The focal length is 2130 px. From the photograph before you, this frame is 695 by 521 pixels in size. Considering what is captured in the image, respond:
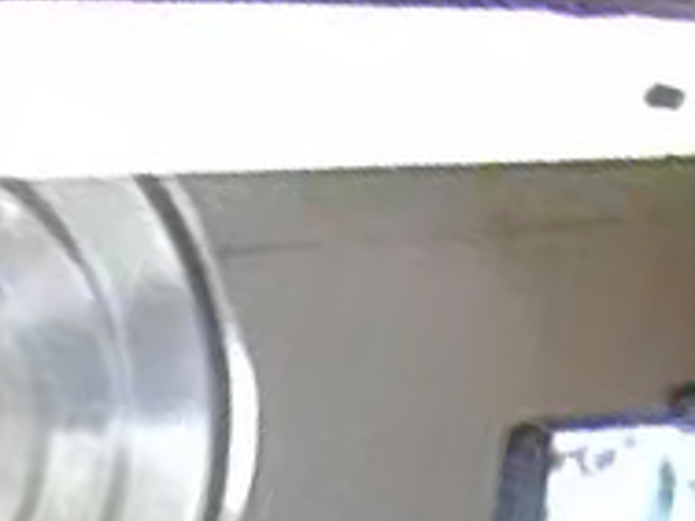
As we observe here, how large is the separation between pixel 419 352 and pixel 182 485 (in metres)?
0.32

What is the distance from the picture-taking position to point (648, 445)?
0.79m

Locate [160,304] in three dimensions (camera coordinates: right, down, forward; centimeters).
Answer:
(-9.0, 2.2, 106.1)

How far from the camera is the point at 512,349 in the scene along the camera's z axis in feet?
4.49

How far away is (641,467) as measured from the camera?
2.584 feet

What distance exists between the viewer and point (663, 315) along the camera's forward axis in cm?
139.5

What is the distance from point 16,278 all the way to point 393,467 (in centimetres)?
40.7

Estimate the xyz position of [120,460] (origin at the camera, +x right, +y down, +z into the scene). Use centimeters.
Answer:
(-11.0, 9.7, 106.1)

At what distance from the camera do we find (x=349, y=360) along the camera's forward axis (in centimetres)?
135.0

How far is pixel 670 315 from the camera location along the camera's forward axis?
1.40m

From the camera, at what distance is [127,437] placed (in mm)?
1062

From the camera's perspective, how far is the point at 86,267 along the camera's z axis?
1.05 metres

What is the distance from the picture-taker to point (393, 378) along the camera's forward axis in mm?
1359

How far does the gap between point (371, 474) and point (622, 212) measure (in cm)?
23.3

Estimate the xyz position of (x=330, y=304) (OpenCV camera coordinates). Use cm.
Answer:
(-1.0, 2.8, 133.4)
